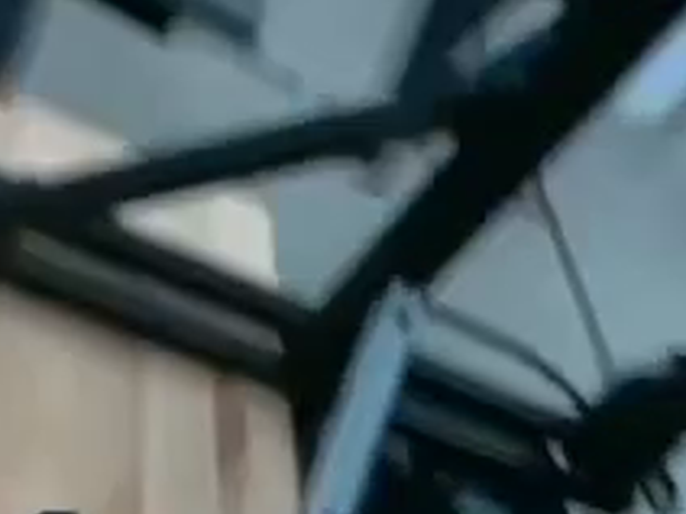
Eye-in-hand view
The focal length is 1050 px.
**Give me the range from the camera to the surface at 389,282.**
~0.587 metres.

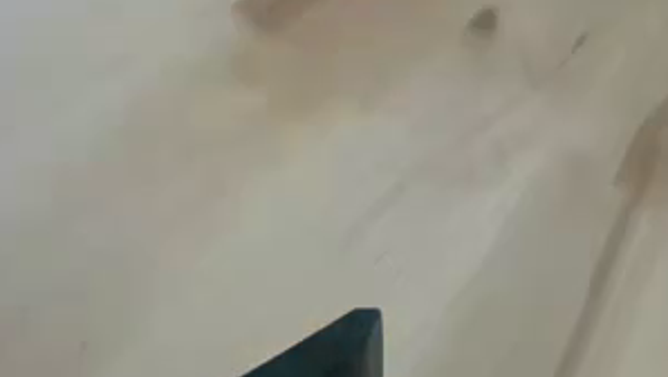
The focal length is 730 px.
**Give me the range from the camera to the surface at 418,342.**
~0.158 metres.

